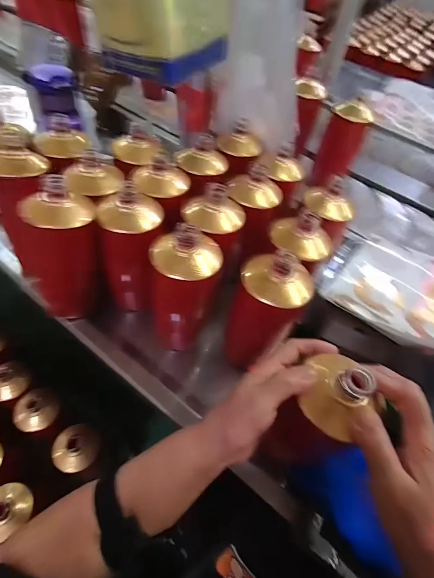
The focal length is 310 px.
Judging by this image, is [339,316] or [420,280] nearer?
[339,316]

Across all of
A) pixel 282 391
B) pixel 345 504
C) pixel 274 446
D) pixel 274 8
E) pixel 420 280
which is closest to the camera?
pixel 282 391

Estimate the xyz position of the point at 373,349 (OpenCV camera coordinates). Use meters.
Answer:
(0.239, 0.094, 0.476)

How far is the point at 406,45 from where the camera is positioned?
149.0 cm

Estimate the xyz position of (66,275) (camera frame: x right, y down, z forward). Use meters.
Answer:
(-0.211, -0.019, 0.426)

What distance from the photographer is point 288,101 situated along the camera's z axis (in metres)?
0.495

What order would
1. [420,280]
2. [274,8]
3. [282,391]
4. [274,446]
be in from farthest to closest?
[420,280] > [274,8] > [274,446] > [282,391]

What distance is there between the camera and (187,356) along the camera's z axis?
0.511m

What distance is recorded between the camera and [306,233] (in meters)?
0.384

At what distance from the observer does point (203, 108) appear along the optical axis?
56.2 centimetres

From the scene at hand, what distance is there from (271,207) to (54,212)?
287mm

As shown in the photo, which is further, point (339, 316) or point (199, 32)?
point (339, 316)

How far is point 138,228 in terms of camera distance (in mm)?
390

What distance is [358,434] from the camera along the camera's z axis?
0.245 meters

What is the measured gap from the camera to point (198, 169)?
486 millimetres

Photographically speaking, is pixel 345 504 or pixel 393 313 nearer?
pixel 345 504

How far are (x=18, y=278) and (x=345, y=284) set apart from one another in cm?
53.1

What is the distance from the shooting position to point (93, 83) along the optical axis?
0.761 meters

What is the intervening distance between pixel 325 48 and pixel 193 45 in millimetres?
832

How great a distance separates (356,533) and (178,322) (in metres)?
0.304

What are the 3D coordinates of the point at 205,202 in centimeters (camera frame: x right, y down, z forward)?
(-1.5, -10.9, 39.1)

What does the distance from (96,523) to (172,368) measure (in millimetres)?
252

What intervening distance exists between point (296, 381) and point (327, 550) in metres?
0.216
